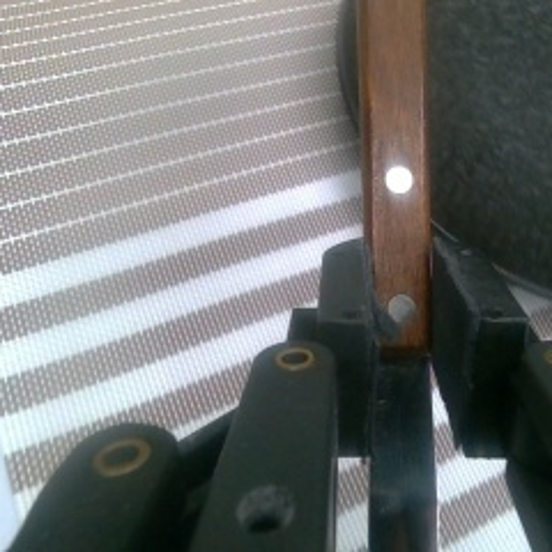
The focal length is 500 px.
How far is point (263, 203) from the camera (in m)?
0.190
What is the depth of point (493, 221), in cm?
18.6
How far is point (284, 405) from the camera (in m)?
0.064
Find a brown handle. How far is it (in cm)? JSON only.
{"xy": [394, 148], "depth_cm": 10.0}
